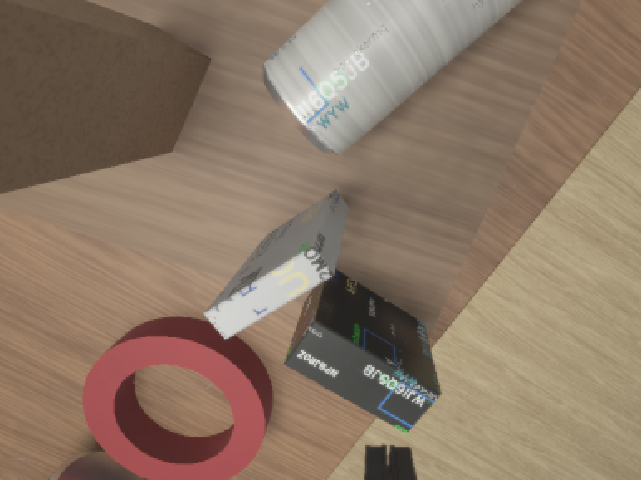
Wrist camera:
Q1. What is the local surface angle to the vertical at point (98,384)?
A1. Approx. 90°

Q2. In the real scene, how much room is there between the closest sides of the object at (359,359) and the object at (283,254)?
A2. Approx. 2.3 centimetres

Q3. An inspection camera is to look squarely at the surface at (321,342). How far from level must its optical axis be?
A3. Approx. 90°

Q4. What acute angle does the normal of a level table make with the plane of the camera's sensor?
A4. Approx. 71°

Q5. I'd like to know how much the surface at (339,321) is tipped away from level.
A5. Approx. 90°

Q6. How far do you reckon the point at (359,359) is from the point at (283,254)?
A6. Approx. 6.5 centimetres

